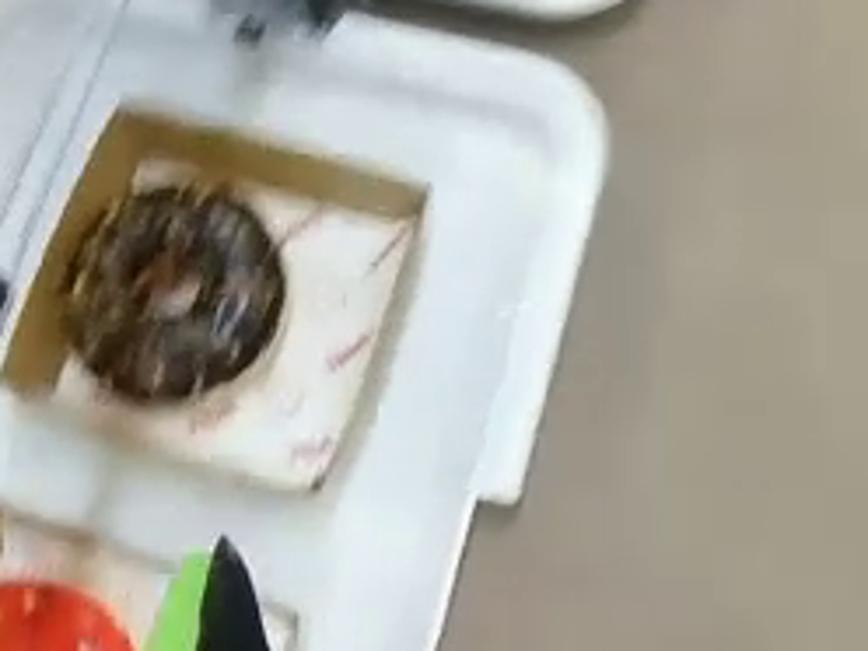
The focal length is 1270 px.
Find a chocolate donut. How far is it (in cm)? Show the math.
Pixel: (176, 292)
Endpoints: (93, 373), (252, 215)
Apparent span = sqrt((252 - 93)^2 + (373 - 215)^2) = 224 px
Physical span: about 8.9 cm
Distance = focal length * physical span / apparent span = 1270 * 8.9 / 224 = 50.5 cm
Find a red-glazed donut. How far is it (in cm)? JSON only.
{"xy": [26, 642], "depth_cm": 43.0}
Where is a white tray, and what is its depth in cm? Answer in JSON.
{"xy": [495, 127], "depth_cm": 52.5}
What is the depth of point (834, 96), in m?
0.542
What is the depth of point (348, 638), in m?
0.456
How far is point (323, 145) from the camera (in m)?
0.525
